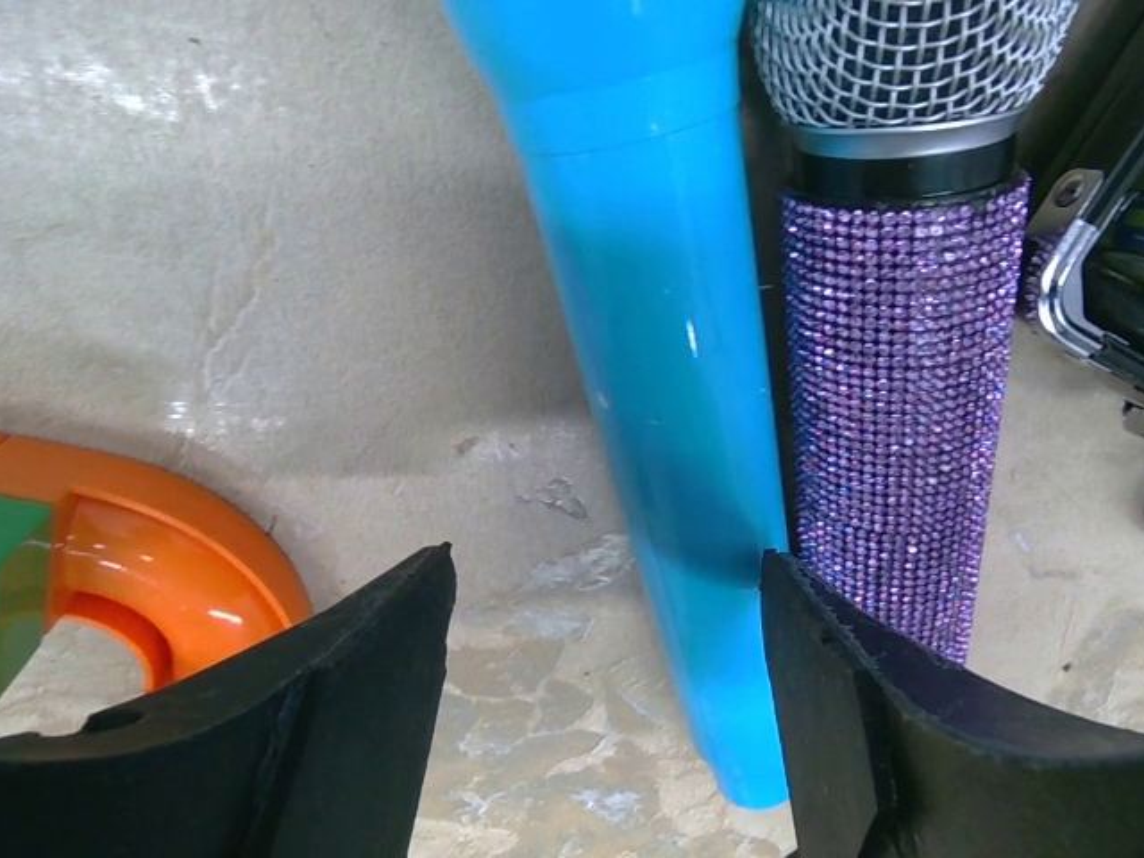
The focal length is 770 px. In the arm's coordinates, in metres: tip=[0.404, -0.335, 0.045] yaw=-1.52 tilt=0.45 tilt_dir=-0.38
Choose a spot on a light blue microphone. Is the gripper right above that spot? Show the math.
Light blue microphone: at (665, 358)
Where the gripper would land: (586, 486)
Error right in the image ≈ 0.009 m
Error up in the image ≈ 0.044 m
Image right, in the arm's axes = (cos(yaw), sin(yaw)) = (cos(-1.52), sin(-1.52)) = (0.051, -0.999)
Image up, in the arm's axes = (-sin(yaw), cos(yaw)) = (0.999, 0.051)
Move = error right × image right + error up × image up = 0.009 × (0.051, -0.999) + 0.044 × (0.999, 0.051) = (0.044, -0.007) m
New position = tip + move = (0.404, -0.335) + (0.044, -0.007) = (0.448, -0.342) m
Distance to move = √(0.044² + (-0.007)²) = 0.045 m
Lined up (within 0.02 m)? 0.045 ≥ 0.02, so no
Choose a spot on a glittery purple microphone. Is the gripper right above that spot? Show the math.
Glittery purple microphone: at (907, 412)
Where the gripper would land: (586, 486)
Error right in the image ≈ 0.053 m
Error up in the image ≈ 0.032 m
Image right, in the arm's axes = (cos(yaw), sin(yaw)) = (cos(-1.52), sin(-1.52)) = (0.051, -0.999)
Image up, in the arm's axes = (-sin(yaw), cos(yaw)) = (0.999, 0.051)
Move = error right × image right + error up × image up = 0.053 × (0.051, -0.999) + 0.032 × (0.999, 0.051) = (0.035, -0.051) m
New position = tip + move = (0.404, -0.335) + (0.035, -0.051) = (0.439, -0.386) m
Distance to move = √(0.035² + (-0.051)²) = 0.062 m
Lined up (within 0.02 m)? 0.062 ≥ 0.02, so no
